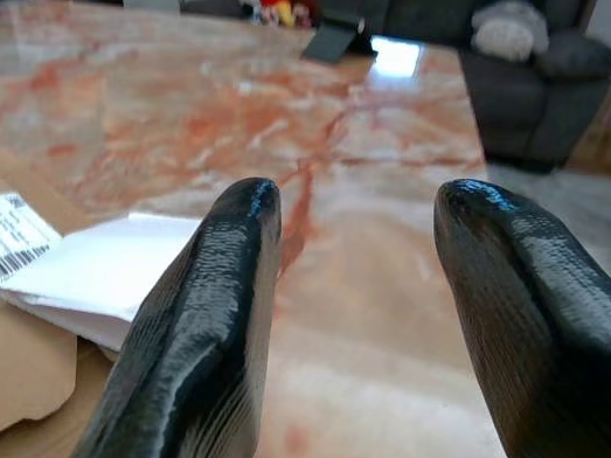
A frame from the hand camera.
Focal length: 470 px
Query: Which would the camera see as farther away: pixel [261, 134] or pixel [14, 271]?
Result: pixel [261, 134]
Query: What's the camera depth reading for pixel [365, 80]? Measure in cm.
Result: 65.2
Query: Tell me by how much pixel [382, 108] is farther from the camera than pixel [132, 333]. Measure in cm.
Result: 49.8
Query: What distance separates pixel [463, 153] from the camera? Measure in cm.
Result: 46.9
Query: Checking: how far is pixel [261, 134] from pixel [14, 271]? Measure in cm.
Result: 26.4
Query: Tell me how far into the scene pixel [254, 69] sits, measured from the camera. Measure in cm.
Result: 64.3
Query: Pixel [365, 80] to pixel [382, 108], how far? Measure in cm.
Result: 11.3
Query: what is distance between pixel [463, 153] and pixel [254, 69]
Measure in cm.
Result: 32.0
